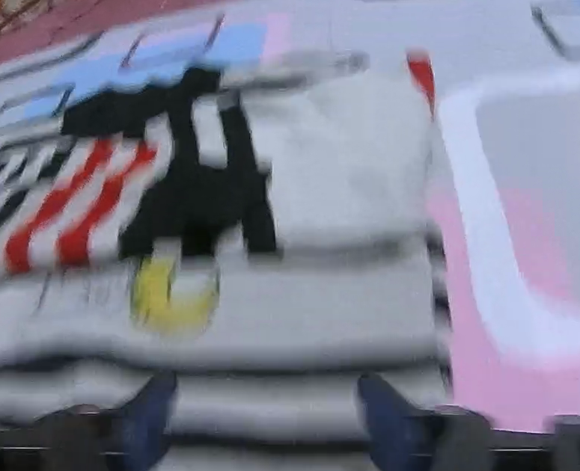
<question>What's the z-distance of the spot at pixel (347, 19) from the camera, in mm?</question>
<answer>530 millimeters</answer>
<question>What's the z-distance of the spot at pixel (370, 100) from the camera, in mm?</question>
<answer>386 millimeters</answer>
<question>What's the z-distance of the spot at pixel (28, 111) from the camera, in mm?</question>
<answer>530 millimeters</answer>
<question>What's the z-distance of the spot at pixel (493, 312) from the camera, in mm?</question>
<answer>245 millimeters</answer>
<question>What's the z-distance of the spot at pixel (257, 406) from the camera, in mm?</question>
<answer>230 millimeters</answer>
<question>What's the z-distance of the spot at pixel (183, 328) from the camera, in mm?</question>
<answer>272 millimeters</answer>
